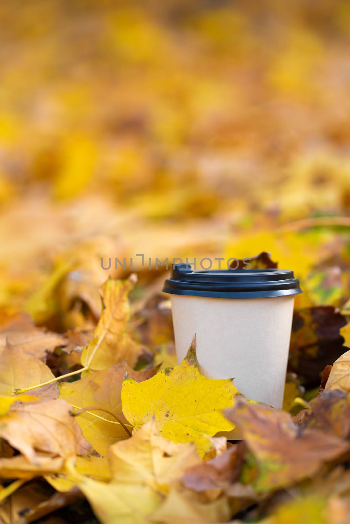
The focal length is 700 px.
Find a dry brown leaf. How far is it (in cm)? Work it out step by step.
Location: (102, 399)
Edge pixels: (90, 441), (113, 366)
Span in the image = √((113 − 90)² + (441 − 366)²) = 78 px
True span ≈ 5.2 cm
Distance = focal length × true span / span in the image = 700 × 5.2 / 78 = 46.7 cm
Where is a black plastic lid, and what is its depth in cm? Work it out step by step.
Location: (232, 282)
Edge pixels: (165, 282), (298, 284)
Span in the image = √((298 − 165)² + (284 − 282)²) = 133 px
True span ≈ 8.6 cm
Distance = focal length × true span / span in the image = 700 × 8.6 / 133 = 45.3 cm
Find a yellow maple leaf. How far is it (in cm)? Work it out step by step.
Location: (180, 402)
Edge pixels: (121, 396), (231, 405)
Span in the image = √((231 − 121)² + (405 − 396)²) = 110 px
True span ≈ 6.8 cm
Distance = focal length × true span / span in the image = 700 × 6.8 / 110 = 43.3 cm
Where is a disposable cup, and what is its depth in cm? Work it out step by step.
Location: (236, 325)
Edge pixels: (184, 264), (284, 390)
Span in the image = √((284 − 184)² + (390 − 264)²) = 161 px
True span ≈ 10.6 cm
Distance = focal length × true span / span in the image = 700 × 10.6 / 161 = 46.1 cm
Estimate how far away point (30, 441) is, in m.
0.386
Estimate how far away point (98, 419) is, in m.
0.445
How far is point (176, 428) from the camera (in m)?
0.430
